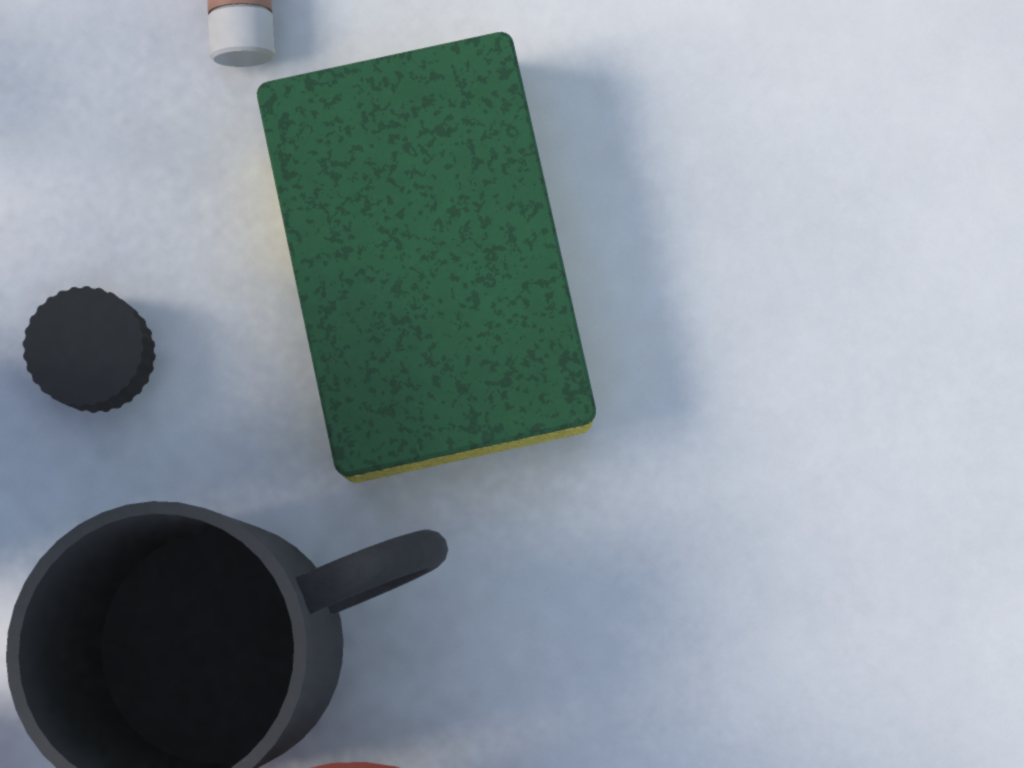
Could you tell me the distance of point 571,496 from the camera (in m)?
0.58

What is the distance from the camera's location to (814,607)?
57.6 cm

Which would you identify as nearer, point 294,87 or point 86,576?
point 86,576

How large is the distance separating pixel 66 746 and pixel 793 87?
0.28 m

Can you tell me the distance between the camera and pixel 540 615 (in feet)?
1.89

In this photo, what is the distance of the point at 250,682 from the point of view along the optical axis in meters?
0.57

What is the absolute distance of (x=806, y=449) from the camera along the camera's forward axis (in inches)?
22.89

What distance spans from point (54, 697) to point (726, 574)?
0.628 ft

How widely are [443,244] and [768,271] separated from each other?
3.89 inches

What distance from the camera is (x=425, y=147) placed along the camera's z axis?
0.56 m

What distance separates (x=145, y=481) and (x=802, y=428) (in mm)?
190

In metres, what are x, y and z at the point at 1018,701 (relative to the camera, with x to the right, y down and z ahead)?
(0.143, 0.090, 0.573)

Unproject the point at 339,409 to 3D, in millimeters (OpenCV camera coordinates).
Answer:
(-47, 7, 550)

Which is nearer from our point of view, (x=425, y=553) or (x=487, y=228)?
(x=425, y=553)

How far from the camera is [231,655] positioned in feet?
1.87

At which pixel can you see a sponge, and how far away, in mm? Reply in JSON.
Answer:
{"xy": [426, 258], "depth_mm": 555}

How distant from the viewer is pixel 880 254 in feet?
1.93
